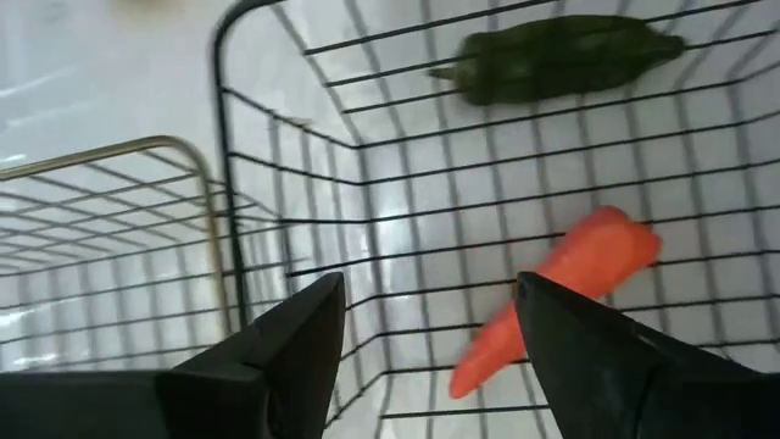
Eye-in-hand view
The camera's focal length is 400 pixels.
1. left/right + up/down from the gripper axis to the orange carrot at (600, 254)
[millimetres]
96 to the right, 29 down
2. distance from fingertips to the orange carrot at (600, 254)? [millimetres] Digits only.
134
